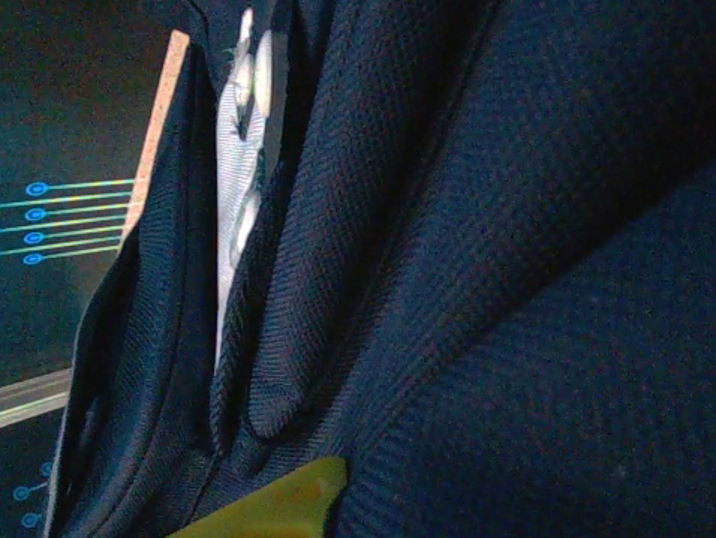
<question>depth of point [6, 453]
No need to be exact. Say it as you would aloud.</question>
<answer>Seven hundred seventy millimetres</answer>
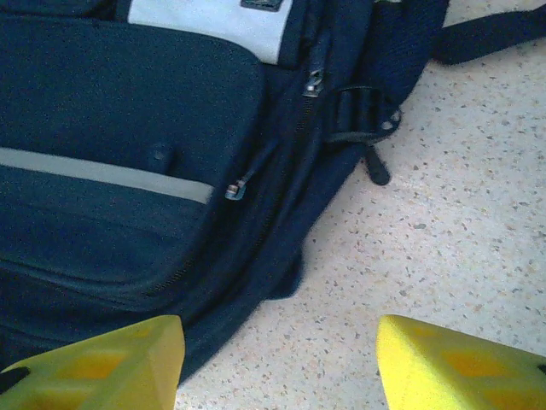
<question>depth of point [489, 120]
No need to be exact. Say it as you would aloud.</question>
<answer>Two hundred twelve millimetres</answer>
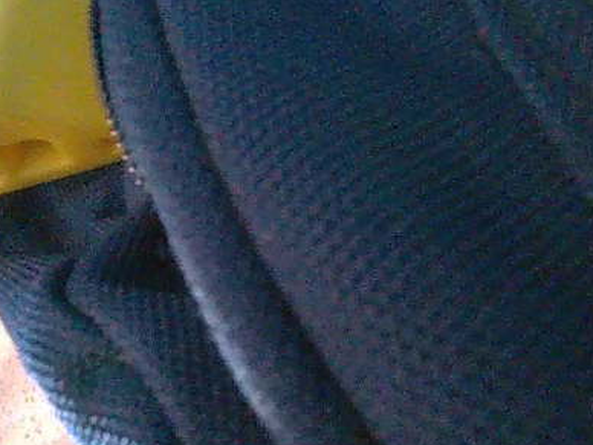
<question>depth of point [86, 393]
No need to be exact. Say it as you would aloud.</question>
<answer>Sixty-four millimetres</answer>
